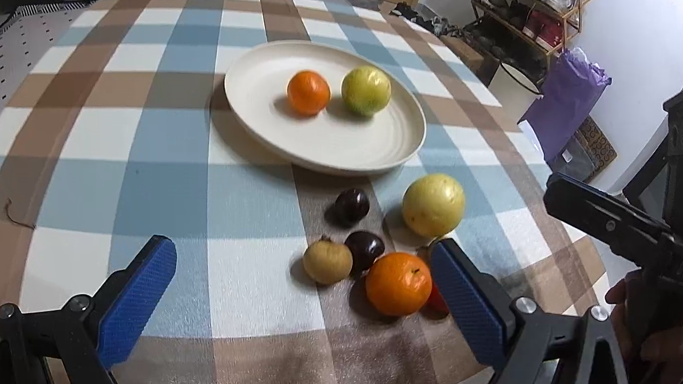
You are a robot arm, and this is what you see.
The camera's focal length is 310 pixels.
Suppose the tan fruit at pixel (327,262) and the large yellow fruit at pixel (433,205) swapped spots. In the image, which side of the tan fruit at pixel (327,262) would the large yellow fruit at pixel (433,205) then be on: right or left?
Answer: left
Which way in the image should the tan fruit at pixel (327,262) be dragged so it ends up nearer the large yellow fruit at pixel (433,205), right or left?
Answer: right
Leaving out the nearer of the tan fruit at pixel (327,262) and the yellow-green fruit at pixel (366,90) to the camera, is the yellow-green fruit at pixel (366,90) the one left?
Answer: yes
